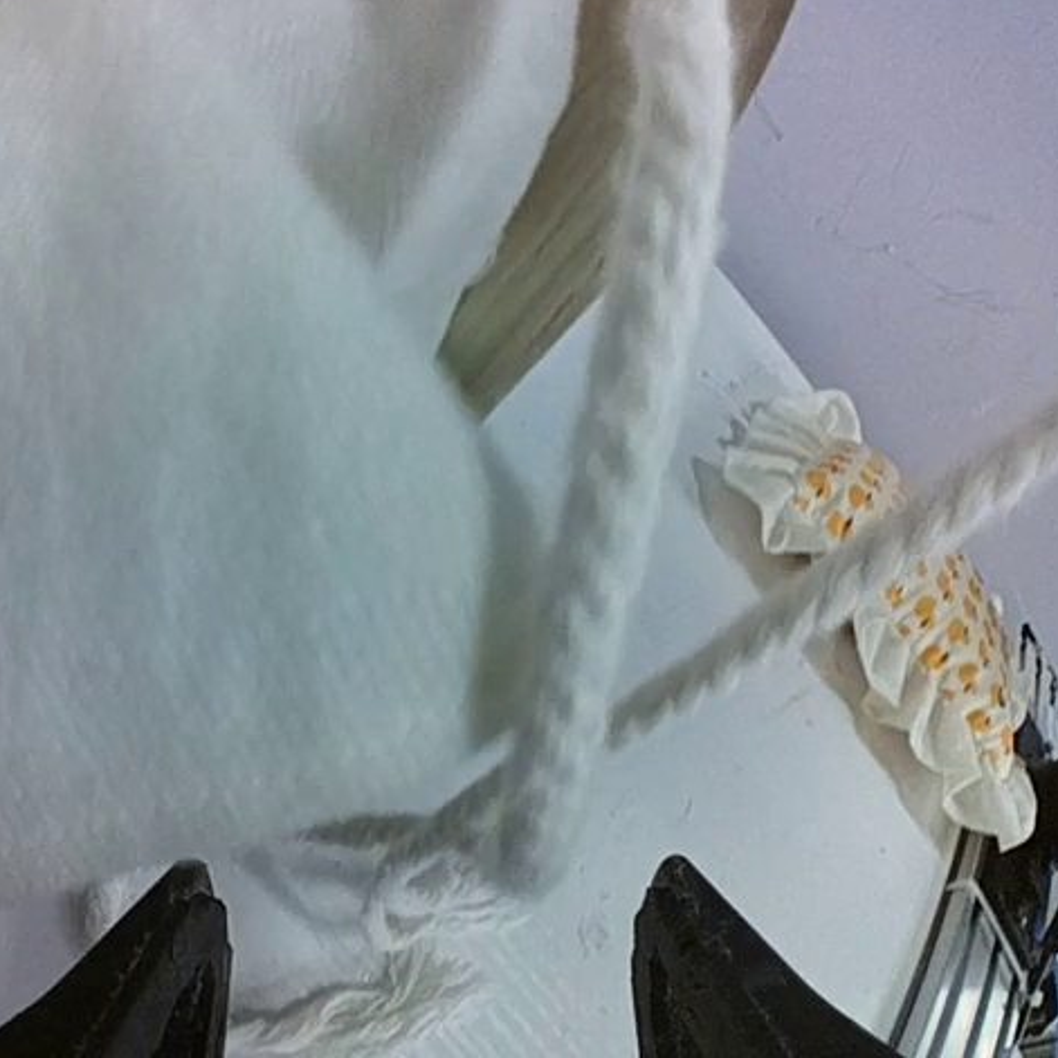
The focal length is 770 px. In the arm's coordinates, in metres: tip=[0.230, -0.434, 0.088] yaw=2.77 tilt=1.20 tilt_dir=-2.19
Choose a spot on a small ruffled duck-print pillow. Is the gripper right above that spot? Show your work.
Small ruffled duck-print pillow: at (937, 652)
Spot straight below the gripper: (244, 945)
Gap right in the image ≈ 0.300 m
Gap up in the image ≈ 0.125 m
Image right, in the arm's axes = (cos(yaw), sin(yaw)) = (cos(2.77), sin(2.77)) = (-0.932, 0.363)
Image up, in the arm's axes = (-sin(yaw), cos(yaw)) = (-0.363, -0.932)
Move = gap right × image right + gap up × image up = 0.300 × (-0.932, 0.363) + 0.125 × (-0.363, -0.932) = (-0.325, -0.008) m
Goal = tip + move = (0.230, -0.434) + (-0.325, -0.008) = (-0.095, -0.442) m
Length of the move = √((-0.325)² + (-0.008)²) = 0.325 m
Lined up (within 0.02 m)? 0.325 ≥ 0.02, so no
